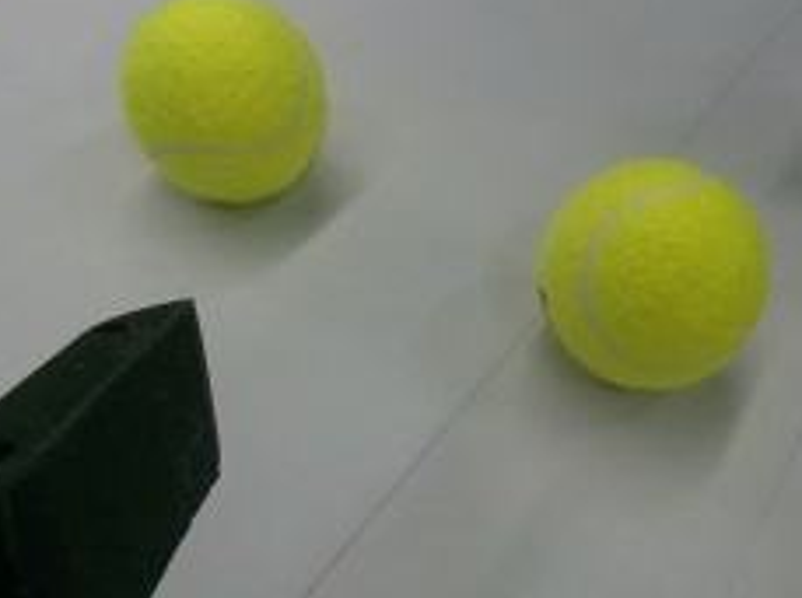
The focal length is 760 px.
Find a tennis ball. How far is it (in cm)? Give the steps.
Position in the image: (653, 278)
Edge pixels: (653, 159), (653, 386)
Apparent size = 386 - 159 = 227 px
Actual size: about 6.3 cm
Distance = focal length * actual size / apparent size = 760 * 6.3 / 227 = 21.1 cm
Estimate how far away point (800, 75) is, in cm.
36.7
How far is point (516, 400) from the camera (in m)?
0.236
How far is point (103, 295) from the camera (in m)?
0.242
